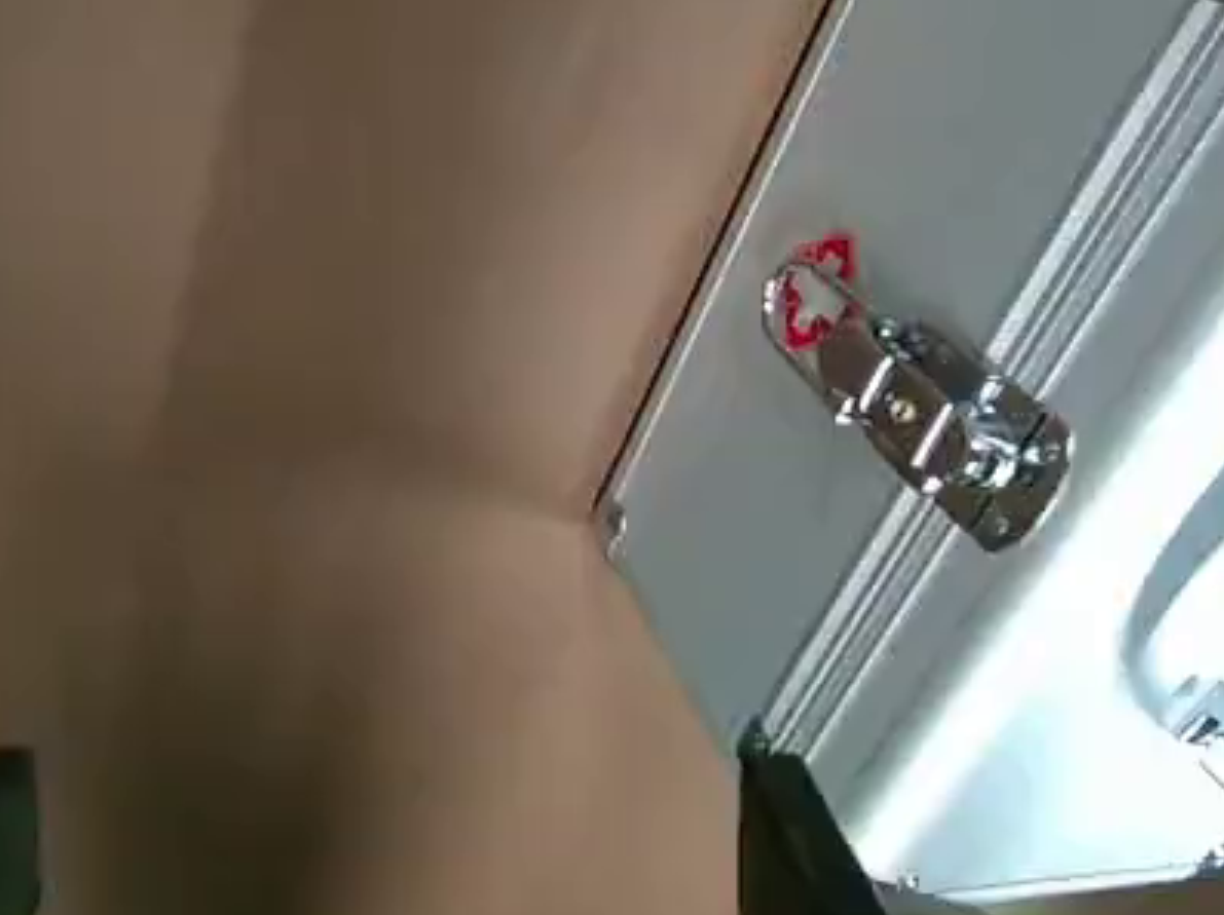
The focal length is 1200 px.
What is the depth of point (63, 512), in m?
0.347
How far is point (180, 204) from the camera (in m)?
0.305
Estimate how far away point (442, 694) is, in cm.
44.3
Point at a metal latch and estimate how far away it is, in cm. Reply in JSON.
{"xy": [923, 392], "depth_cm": 26.7}
